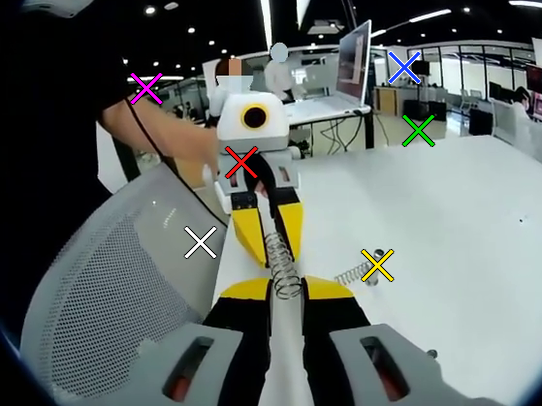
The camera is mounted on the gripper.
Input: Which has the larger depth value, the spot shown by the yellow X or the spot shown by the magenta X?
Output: spot shown by the magenta X
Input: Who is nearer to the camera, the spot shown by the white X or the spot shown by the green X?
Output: spot shown by the white X
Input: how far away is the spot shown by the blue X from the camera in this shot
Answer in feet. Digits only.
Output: 12.4
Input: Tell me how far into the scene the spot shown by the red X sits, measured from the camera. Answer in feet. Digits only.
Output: 0.7
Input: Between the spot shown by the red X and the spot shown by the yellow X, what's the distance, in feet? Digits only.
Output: 0.6
